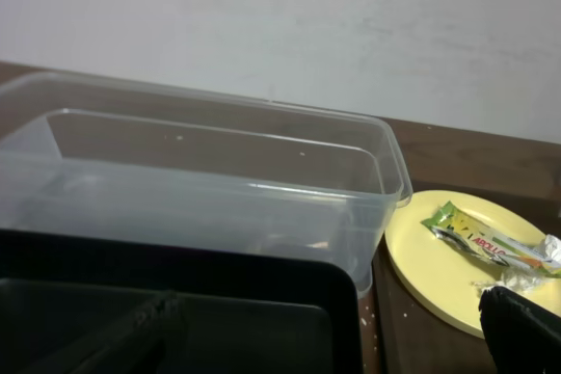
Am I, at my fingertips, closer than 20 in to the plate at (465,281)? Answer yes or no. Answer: Yes.
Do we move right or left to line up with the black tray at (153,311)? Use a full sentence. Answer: The lateral correction needed for the black tray at (153,311) is to the left.
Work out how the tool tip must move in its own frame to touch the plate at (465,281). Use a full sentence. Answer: Using the gripper's own axes, the move from the fingertips to the plate at (465,281) is 4.9 in to the right, 5.6 in down and 6.7 in forward.
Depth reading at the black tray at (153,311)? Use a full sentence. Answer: Looking through the camera, the black tray at (153,311) is about 3.1 in away.
